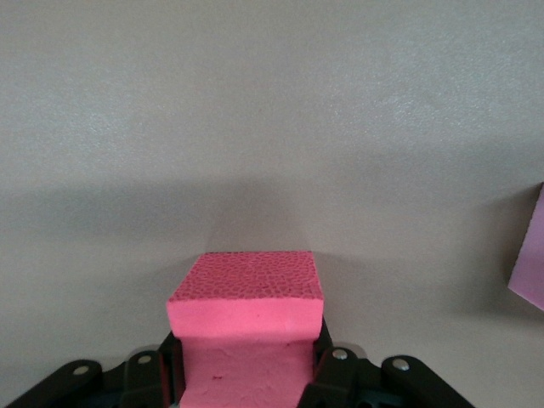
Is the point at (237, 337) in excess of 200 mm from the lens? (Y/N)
N
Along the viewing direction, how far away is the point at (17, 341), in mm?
roughly 194 mm
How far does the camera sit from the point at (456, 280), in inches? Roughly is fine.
roughly 7 in
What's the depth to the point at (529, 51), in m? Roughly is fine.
roughly 0.16 m
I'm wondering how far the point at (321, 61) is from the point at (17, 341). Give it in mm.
roughly 235 mm
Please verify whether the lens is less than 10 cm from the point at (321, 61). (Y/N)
N
